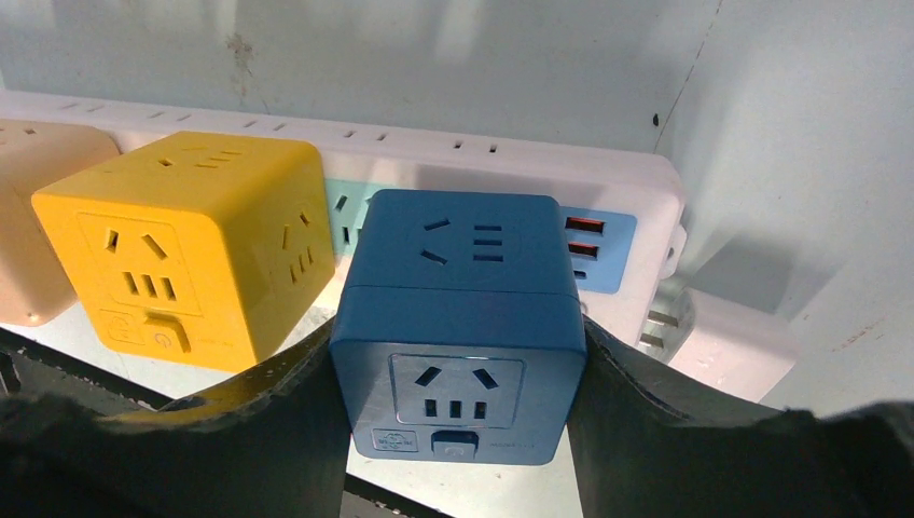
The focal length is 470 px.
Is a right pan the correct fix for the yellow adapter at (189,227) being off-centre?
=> No
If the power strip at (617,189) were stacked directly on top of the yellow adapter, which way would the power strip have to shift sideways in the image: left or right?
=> Left
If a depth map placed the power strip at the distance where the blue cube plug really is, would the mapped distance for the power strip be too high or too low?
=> Too low
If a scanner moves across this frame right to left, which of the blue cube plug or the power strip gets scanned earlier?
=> The power strip
